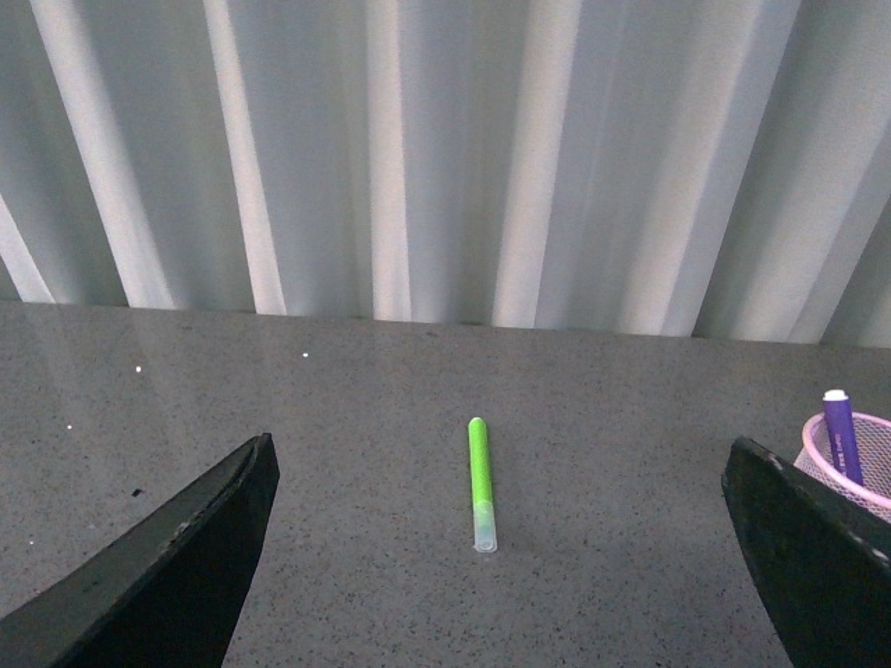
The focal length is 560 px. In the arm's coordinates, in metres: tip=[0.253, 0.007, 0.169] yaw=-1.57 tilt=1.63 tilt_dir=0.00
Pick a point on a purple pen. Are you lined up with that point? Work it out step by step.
Purple pen: at (837, 404)
Spot straight below the gripper: below the image
Gap right in the image: about 0.267 m
Gap up in the image: about 0.238 m
Image right, in the arm's axes = (cos(yaw), sin(yaw)) = (cos(-1.57), sin(-1.57)) = (0.001, -1.000)
Image up, in the arm's axes = (-sin(yaw), cos(yaw)) = (1.000, 0.001)
Move = gap right * image right + gap up * image up = 0.267 * (0.001, -1.000) + 0.238 * (1.000, 0.001) = (0.238, -0.267) m
Goal = tip + move = (0.253, 0.007) + (0.238, -0.267) = (0.491, -0.260) m
Length of the move = sqrt(0.238^2 + (-0.267)^2) = 0.358 m
Lined up (within 0.02 m)? 0.358 >= 0.02, so no
